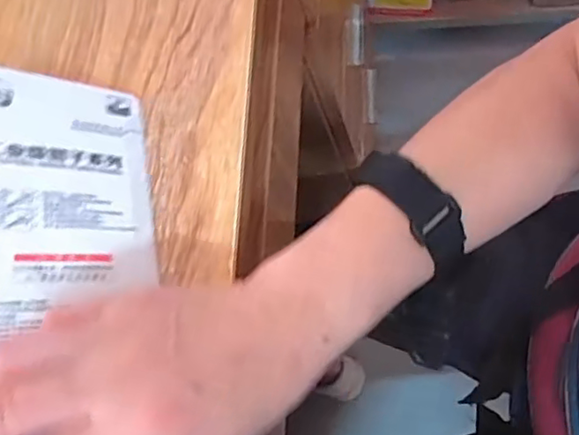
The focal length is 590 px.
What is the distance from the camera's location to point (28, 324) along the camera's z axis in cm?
28.5

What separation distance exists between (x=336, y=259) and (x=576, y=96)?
0.151 m

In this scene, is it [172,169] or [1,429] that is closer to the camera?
[1,429]

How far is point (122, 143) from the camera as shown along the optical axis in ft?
1.154

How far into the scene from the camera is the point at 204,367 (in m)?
0.234

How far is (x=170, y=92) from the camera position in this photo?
36.8cm

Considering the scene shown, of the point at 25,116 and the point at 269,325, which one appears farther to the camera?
the point at 25,116

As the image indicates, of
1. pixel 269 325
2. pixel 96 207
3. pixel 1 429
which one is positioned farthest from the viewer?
pixel 96 207

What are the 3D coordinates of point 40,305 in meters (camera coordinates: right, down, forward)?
(-0.105, 0.039, 0.292)

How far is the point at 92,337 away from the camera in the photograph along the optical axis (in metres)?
0.242

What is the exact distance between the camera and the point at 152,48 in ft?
1.268

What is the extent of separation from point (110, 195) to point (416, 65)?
3.308 feet

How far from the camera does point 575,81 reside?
286 millimetres

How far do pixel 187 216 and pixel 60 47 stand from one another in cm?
14.6

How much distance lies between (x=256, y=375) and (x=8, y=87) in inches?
7.86

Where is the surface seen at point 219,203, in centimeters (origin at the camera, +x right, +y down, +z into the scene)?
(-3.4, -0.8, 33.6)

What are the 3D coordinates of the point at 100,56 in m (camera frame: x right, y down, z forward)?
(-0.108, -0.097, 0.391)

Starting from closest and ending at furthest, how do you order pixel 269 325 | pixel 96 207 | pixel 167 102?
1. pixel 269 325
2. pixel 96 207
3. pixel 167 102

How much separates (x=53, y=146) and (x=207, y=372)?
0.528 ft

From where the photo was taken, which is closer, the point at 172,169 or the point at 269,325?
the point at 269,325

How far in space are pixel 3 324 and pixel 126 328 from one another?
2.62 inches

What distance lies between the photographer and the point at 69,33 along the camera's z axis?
1.319 ft

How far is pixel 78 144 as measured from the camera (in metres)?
0.339
